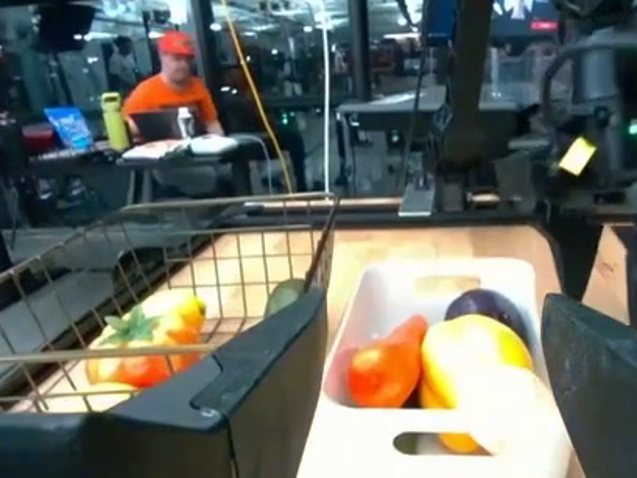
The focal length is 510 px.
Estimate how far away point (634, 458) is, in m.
0.07
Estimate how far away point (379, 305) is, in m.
0.43
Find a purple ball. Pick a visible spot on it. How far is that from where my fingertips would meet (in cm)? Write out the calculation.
Where the fingertips would meet: pixel (440, 312), depth ≈ 11.0 cm
Purple ball: pixel (480, 302), depth ≈ 39.0 cm
Ahead = object depth − fingertip depth = 39.0 − 11.0 = 28.0 cm
Right of the fingertips ≈ 5.7 cm
Down from the fingertips ≈ 4.2 cm
Straight-line distance = √(ahead² + right² + down²) = √(28.0² + 5.7² + 4.2²) = 28.9 cm
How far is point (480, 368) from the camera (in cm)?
27.9
